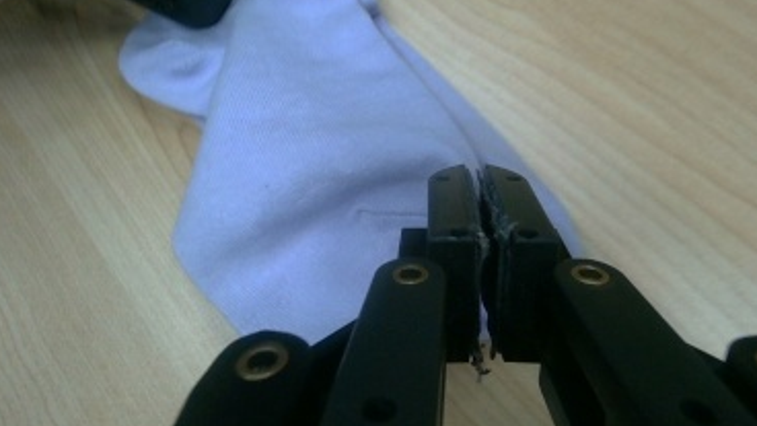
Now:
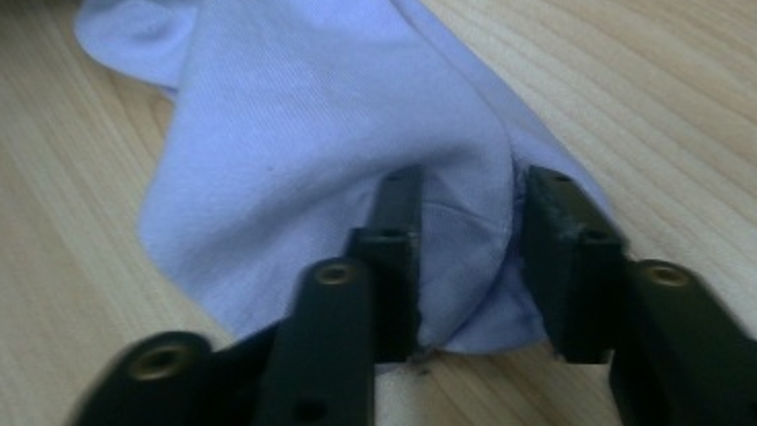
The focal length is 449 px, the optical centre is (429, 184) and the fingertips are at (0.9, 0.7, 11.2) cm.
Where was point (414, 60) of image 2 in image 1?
[398, 89]
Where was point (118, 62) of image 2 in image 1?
[157, 94]
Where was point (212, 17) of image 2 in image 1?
[238, 56]
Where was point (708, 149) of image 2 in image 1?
[647, 181]
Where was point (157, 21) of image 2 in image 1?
[192, 59]
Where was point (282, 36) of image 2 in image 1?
[288, 70]
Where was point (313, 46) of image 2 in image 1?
[313, 78]
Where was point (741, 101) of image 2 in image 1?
[672, 144]
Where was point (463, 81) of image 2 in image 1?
[441, 109]
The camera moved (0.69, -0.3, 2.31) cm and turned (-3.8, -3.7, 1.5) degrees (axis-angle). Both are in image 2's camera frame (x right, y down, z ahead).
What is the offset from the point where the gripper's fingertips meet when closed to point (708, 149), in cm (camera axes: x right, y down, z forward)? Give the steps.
In image 1: (647, 181)
Lens distortion: small
With the camera's turn undone = (647, 181) rotated by (3.8, 3.7, -1.5) degrees = (684, 144)
Disparity in x = 684 - 708 = -24 px
Pixels from centre = 684 - 429 = 255 px
Depth = (focal length × move right - pixels from centre × move ahead) / disparity = (449 × 0.69 - 255 × 2.31) / (-24) = (309.81 - 589.05) / (-24) = -279.24 / (-24) = 11.6 cm
Right of the camera = (x - centre x) × depth / focal length = (708 - 429) × 11.6 / 449 = 7.2 cm
Down from the camera = (y - centre y) × depth / focal length = (149 - 184) × 11.6 / 449 = -0.9 cm
Offset = (right, down, depth) - fingertips = (7.2, -0.9, 11.6) - (0.9, 0.7, 11.2) = (6.3, -1.6, 0.4) cm
Would closing now pinch that exact spot? no
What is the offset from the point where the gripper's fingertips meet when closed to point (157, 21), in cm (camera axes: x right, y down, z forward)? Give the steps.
In image 1: (192, 59)
Lens distortion: small
With the camera's turn undone = (192, 59) rotated by (3.8, 3.7, -1.5) degrees = (220, 37)
Disparity in x = 220 - 157 = 63 px
Pixels from centre = 220 - 429 = -209 px
Depth = (focal length × move right - pixels from centre × move ahead) / disparity = (449 × 0.69 - (-209) × 2.31) / 63 = (309.81 - (-482.79)) / 63 = 792.6 / 63 = 12.6 cm
Right of the camera = (x - centre x) × depth / focal length = (157 - 429) × 12.6 / 449 = -7.6 cm
Down from the camera = (y - centre y) × depth / focal length = (21 - 184) × 12.6 / 449 = -4.6 cm
Offset = (right, down, depth) - fingertips = (-7.6, -4.6, 12.6) - (0.9, 0.7, 11.2) = (-8.5, -5.3, 1.4) cm
Would closing now pinch that exact spot? no
